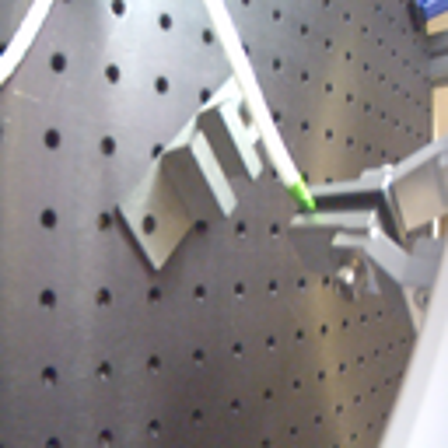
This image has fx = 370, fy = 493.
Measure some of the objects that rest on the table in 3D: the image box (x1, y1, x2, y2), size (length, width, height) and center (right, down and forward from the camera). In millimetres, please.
- metal bracket: [119, 80, 262, 270]; [81, 32, 29]; [-8, -21, 170] mm

